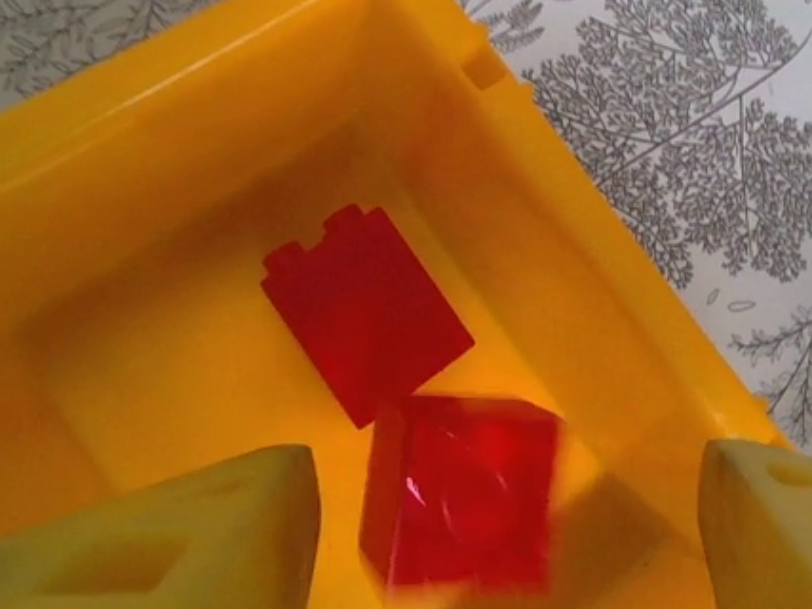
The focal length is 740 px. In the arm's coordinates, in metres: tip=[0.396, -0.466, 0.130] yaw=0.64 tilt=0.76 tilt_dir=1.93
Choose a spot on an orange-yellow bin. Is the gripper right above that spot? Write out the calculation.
Orange-yellow bin: at (166, 128)
Spot straight below the gripper: (405, 442)
Error right in the image ≈ -0.053 m
Error up in the image ≈ 0.057 m
Image right, in the arm's axes = (cos(yaw), sin(yaw)) = (cos(0.64), sin(0.64)) = (0.802, 0.597)
Image up, in the arm's axes = (-sin(yaw), cos(yaw)) = (-0.597, 0.802)
Move = error right × image right + error up × image up = -0.053 × (0.802, 0.597) + 0.057 × (-0.597, 0.802) = (-0.077, 0.014) m
Target = tip + move = (0.396, -0.466) + (-0.077, 0.014) = (0.319, -0.452) m
Length of the move = √((-0.077)² + 0.014²) = 0.078 m
Lined up (within 0.02 m)? 0.078 ≥ 0.02, so no
